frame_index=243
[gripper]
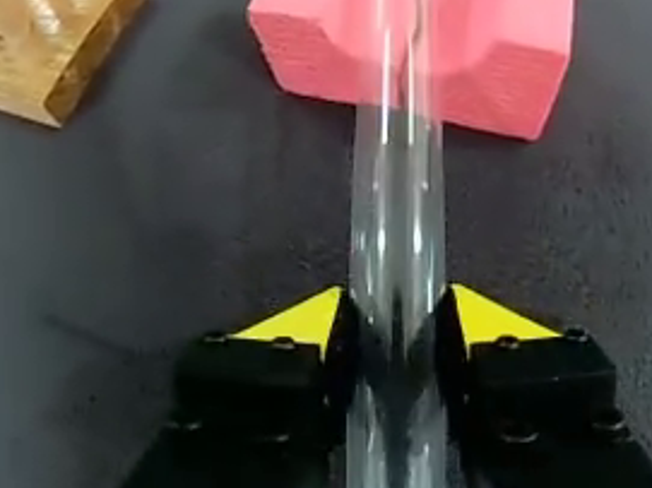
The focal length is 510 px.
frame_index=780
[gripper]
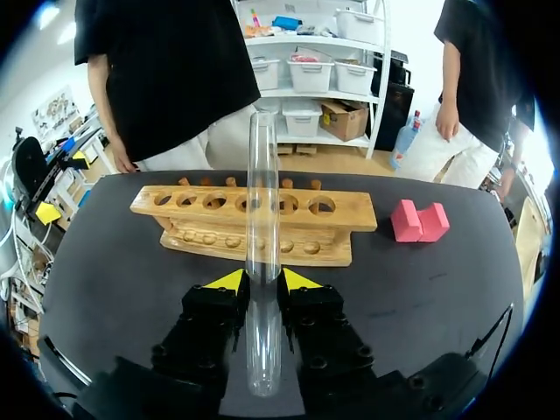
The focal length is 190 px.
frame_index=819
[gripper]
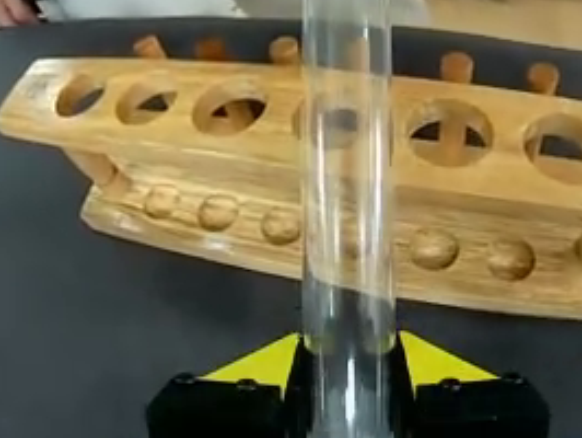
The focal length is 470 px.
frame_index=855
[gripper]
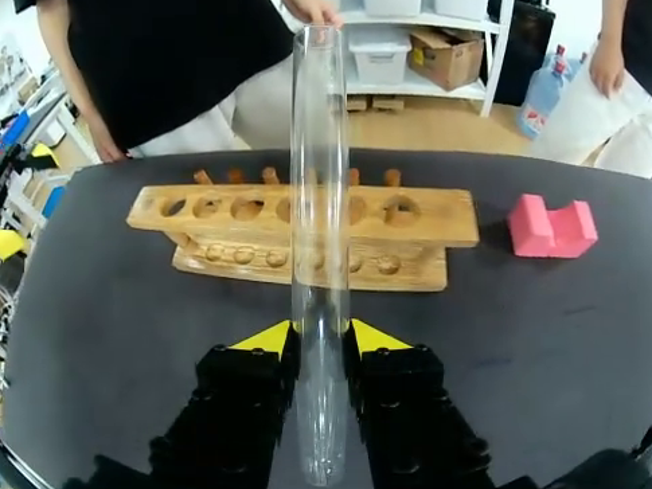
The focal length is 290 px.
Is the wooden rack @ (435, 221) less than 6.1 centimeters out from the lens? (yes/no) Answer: no
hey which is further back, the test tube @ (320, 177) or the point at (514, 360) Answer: the point at (514, 360)
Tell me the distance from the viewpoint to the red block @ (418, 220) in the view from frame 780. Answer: 17.5 centimeters
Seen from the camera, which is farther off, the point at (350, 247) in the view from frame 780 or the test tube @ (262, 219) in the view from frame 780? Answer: the point at (350, 247) in the view from frame 780
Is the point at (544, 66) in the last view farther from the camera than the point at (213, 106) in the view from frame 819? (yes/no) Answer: yes
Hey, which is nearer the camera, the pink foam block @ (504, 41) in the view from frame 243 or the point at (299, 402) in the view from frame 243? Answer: the point at (299, 402) in the view from frame 243
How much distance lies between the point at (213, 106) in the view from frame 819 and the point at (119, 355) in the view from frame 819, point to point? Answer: 12.2 centimeters
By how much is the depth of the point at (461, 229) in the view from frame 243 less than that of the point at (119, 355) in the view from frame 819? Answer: 5.8 centimeters
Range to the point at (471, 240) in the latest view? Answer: 13.8 centimeters
